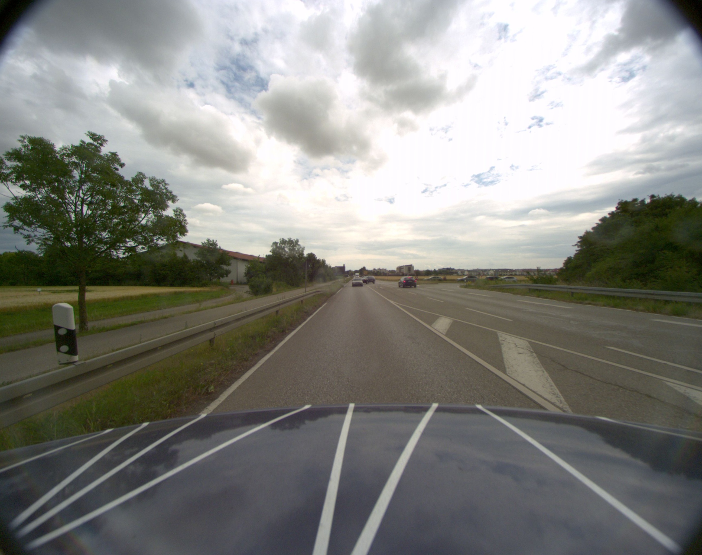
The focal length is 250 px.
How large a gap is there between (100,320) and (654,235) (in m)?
32.5

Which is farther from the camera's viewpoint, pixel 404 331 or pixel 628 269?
pixel 628 269

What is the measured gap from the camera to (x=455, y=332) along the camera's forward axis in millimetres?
7013

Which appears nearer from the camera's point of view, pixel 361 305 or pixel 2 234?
pixel 2 234

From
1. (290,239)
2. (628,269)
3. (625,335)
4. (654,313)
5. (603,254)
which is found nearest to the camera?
(625,335)

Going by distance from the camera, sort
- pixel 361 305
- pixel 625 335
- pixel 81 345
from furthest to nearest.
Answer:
1. pixel 361 305
2. pixel 81 345
3. pixel 625 335

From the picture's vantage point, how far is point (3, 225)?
681cm

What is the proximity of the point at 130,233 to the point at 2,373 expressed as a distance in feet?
18.9

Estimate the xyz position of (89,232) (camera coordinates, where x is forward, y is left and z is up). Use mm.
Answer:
(7570, 8071, 1473)

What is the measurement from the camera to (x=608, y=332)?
6475 millimetres

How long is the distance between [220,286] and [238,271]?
18.4 meters

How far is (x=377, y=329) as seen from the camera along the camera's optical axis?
765 cm

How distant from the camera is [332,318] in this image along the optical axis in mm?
10040

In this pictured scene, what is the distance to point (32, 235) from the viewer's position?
22.8ft

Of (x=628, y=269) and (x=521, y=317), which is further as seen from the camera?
(x=628, y=269)

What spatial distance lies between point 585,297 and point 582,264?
17.9 metres

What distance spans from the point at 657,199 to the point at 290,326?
37545 millimetres

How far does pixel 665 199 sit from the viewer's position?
23.7 meters

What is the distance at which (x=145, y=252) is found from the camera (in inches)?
380

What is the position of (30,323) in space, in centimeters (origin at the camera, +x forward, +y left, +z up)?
(1210, 1580, -211)

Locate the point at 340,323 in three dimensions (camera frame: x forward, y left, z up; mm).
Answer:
(8903, 414, -1560)

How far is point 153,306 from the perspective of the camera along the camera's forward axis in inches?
745

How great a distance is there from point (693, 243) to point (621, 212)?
1759 cm
